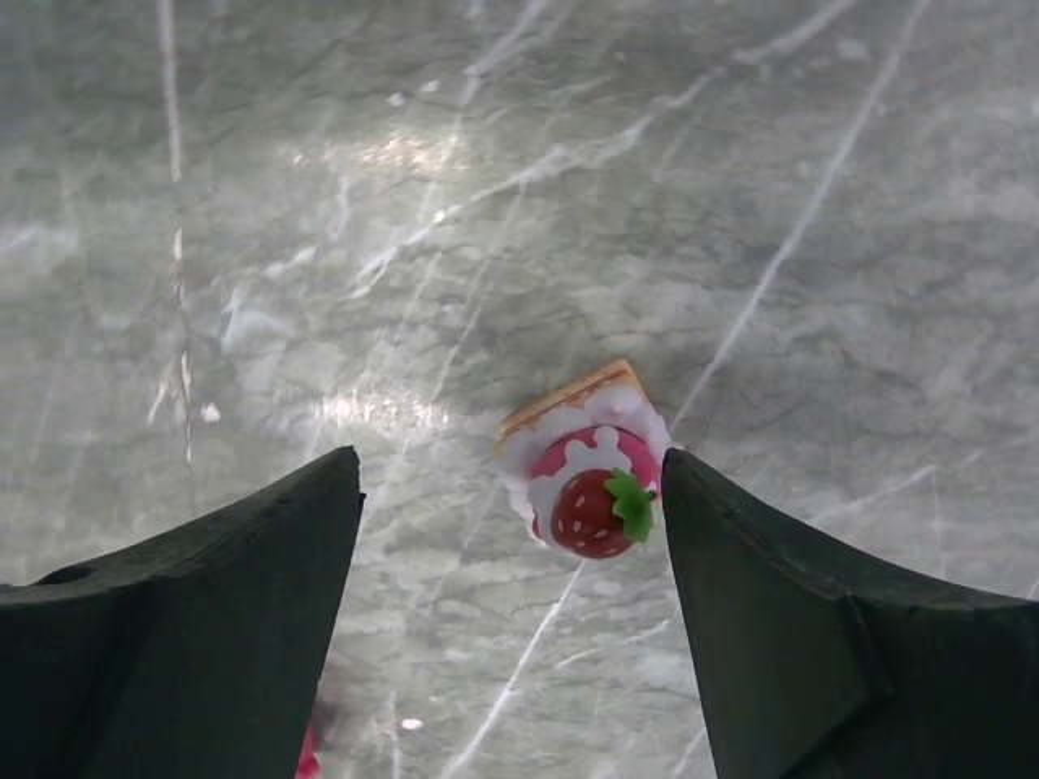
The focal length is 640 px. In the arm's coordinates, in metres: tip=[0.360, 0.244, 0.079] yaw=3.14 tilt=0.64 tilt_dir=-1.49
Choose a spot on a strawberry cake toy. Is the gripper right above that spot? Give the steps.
Strawberry cake toy: at (578, 455)
Spot straight below the gripper: (526, 407)
Error right in the image ≈ 0.016 m
Error up in the image ≈ -0.001 m
Image right, in the arm's axes = (cos(yaw), sin(yaw)) = (cos(3.14), sin(3.14)) = (-1.000, 0.002)
Image up, in the arm's axes = (-sin(yaw), cos(yaw)) = (-0.002, -1.000)
Move = error right × image right + error up × image up = 0.016 × (-1.000, 0.002) + (-0.001) × (-0.002, -1.000) = (-0.016, 0.001) m
Goal = tip + move = (0.360, 0.244) + (-0.016, 0.001) = (0.344, 0.245) m
Distance to move = √((-0.016)² + 0.001²) = 0.016 m
Lined up (within 0.02 m)? 0.016 < 0.02, so yes
